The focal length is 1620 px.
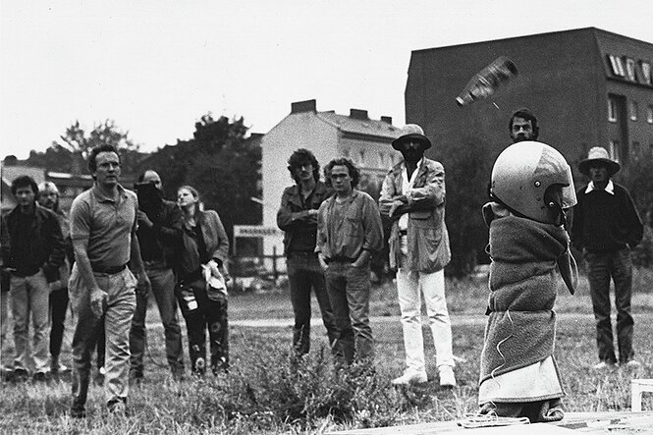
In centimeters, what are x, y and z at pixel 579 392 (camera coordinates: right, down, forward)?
(178, 123, 1140)

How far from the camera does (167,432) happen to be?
10.2 m

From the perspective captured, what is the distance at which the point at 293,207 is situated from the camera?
14.8 metres

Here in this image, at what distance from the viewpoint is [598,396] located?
10.9 metres

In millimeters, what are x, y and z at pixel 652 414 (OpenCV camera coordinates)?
(1269, 768, 6301)

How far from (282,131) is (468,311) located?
44965mm

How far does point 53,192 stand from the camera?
58.5ft

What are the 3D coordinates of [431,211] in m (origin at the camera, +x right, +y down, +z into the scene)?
(0.84, -0.05, 12.93)

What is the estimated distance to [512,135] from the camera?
11.7 meters

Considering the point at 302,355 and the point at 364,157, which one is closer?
the point at 302,355

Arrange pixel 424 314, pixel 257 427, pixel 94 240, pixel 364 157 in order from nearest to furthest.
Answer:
pixel 257 427
pixel 94 240
pixel 424 314
pixel 364 157

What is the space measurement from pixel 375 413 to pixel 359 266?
11.1 feet

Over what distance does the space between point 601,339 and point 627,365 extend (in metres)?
0.92

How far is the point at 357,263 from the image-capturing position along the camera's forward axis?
44.3 ft

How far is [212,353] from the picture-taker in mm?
15050

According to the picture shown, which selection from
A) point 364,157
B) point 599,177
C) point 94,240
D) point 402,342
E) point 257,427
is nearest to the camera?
point 257,427

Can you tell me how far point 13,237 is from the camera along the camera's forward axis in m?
16.7

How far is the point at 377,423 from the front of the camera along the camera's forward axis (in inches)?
389

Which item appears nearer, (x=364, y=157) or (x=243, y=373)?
(x=243, y=373)

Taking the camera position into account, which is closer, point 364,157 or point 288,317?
point 288,317

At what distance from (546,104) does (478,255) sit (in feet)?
51.4

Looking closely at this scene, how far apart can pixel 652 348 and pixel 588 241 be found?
2.36 meters

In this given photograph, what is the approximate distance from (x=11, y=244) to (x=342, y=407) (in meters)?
7.29
